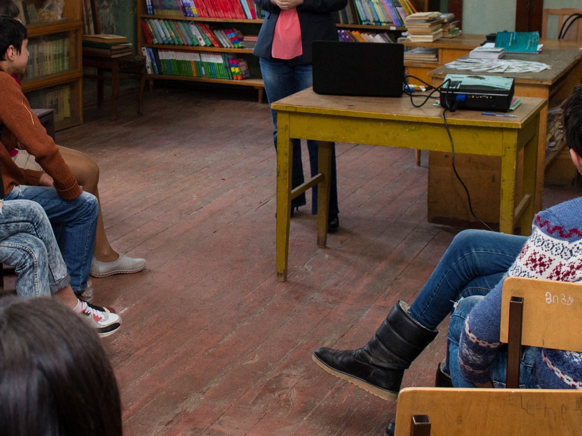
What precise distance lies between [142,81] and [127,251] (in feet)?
10.2

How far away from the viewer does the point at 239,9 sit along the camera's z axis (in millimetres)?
7657

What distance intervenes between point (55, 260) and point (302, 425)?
0.95 metres

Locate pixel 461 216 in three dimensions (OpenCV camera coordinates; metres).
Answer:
(0.79, -0.01, 4.80)

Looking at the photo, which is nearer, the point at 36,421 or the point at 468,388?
the point at 36,421

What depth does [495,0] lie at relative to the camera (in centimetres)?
703

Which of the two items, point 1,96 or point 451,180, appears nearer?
point 1,96

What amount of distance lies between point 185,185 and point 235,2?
2.75 m

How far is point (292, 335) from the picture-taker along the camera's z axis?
3.54 m

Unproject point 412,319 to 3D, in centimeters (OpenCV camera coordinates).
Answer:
(32, 27, 279)

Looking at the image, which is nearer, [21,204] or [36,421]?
[36,421]

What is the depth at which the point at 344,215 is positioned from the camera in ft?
16.2

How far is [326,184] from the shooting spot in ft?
14.5

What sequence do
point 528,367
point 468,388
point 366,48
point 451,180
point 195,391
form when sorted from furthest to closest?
1. point 451,180
2. point 366,48
3. point 195,391
4. point 528,367
5. point 468,388

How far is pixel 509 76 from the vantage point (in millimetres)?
4097

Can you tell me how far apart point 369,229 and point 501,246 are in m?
2.00

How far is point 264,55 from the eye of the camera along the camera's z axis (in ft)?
15.3

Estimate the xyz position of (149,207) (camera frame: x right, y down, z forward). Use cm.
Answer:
(-70, -5, 495)

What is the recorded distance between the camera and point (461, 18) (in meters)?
7.17

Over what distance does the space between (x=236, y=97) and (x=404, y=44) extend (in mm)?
2313

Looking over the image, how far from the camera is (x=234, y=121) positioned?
7066mm

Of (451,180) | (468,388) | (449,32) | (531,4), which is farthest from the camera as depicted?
(531,4)

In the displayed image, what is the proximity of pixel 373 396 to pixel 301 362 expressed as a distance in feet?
1.06
